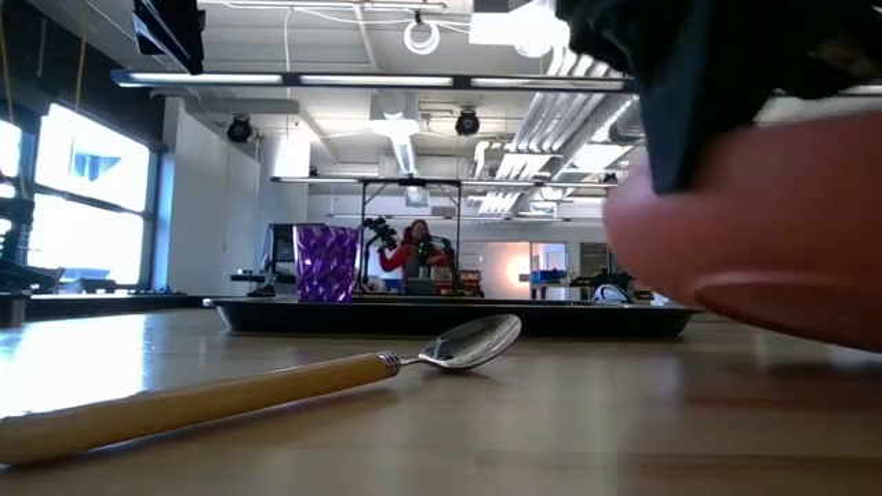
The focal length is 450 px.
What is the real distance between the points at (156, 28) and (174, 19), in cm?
4.0
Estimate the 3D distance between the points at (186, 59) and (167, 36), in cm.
2.7
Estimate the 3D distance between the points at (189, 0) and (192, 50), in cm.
4.1
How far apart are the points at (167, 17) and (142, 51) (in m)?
0.12
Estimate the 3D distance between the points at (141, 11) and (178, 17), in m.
0.06
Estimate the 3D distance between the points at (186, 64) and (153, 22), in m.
0.05
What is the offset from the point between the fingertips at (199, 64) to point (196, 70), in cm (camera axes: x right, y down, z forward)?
-0.6, 0.3, 0.7
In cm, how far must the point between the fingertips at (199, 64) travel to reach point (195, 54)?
1.3
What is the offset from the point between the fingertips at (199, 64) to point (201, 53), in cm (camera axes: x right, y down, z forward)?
0.8, -0.5, -1.0
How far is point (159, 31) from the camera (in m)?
0.40
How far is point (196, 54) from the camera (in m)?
0.38
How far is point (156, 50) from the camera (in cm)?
46.6
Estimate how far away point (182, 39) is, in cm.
37.8
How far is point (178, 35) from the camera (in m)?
0.38
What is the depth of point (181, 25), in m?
0.38
